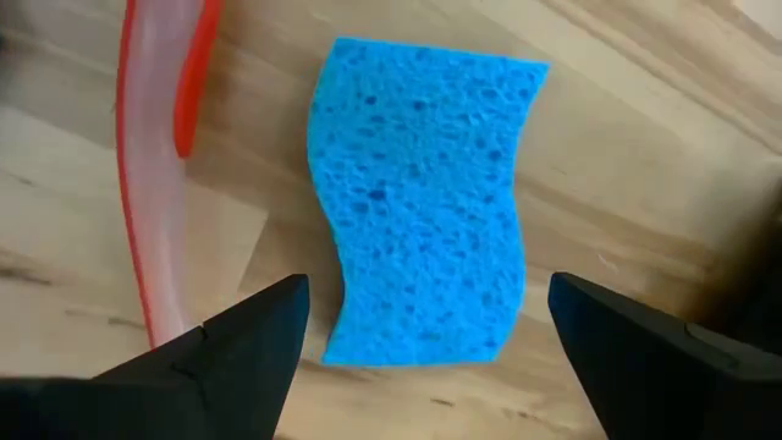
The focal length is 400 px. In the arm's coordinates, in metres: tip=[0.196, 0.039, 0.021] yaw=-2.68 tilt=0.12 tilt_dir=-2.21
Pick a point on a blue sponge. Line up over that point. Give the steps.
Blue sponge: pixel (422, 202)
Going straight down, the gripper lands at: (423, 253)
Offset right in the picture ~ 0.000 m
Offset up in the picture ~ 0.018 m
Picture right, in the arm's axes = (cos(yaw), sin(yaw)) = (cos(-2.68), sin(-2.68)) = (-0.895, -0.445)
Picture up, in the arm's axes = (-sin(yaw), cos(yaw)) = (0.445, -0.895)
Move = offset right * picture right + offset up * picture up = 0.000 * (-0.895, -0.445) + 0.018 * (0.445, -0.895) = (0.008, -0.016) m
Goal = tip + move = (0.196, 0.039) + (0.008, -0.016) = (0.204, 0.023) m
Distance to move = sqrt(0.008**2 + (-0.016)**2) = 0.018 m
Already lined up (within 0.02 m)? 0.018 < 0.02, so yes
